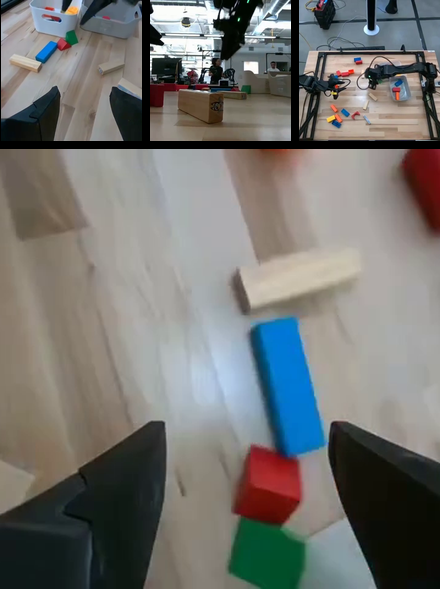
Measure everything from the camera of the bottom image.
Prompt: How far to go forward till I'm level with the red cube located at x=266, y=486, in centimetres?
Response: 7.6cm ahead.

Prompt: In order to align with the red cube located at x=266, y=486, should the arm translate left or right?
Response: I'm going with right.

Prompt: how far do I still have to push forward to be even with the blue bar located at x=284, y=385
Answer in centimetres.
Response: Still 10.6cm.

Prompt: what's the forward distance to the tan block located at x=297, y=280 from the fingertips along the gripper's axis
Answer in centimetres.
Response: The tan block located at x=297, y=280: 13.4cm.

